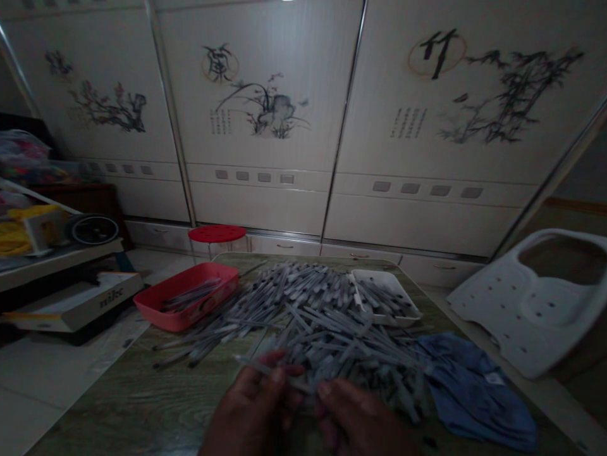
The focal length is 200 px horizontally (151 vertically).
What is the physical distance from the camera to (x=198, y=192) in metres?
1.439

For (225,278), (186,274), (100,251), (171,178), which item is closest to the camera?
(186,274)

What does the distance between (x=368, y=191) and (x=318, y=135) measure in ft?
1.565

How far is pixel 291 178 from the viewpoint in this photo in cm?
124.8

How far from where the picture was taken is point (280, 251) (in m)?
1.457

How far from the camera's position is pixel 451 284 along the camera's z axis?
1.336 m

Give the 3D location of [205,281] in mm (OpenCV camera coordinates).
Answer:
(-278, 200, 557)

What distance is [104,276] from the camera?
1.084 metres

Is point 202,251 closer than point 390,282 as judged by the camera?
No

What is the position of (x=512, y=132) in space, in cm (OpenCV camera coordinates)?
(90.2, -54.7, 92.4)

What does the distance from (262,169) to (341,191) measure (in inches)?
20.50

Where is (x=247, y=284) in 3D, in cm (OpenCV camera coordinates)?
(-16.0, 21.3, 56.4)

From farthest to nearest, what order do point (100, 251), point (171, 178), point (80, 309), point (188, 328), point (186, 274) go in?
point (171, 178) → point (100, 251) → point (80, 309) → point (186, 274) → point (188, 328)

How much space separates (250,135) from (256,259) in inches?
37.92

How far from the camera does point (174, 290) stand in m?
0.481

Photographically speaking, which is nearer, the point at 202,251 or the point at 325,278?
the point at 325,278

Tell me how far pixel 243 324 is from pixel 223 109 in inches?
54.79

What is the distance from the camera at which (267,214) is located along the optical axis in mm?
1385

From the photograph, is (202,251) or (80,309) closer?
(80,309)

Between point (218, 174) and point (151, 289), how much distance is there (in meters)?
1.137

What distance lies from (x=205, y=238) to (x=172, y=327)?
2.605ft

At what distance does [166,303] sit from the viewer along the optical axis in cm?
46.0

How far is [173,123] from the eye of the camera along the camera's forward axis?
1.217 meters
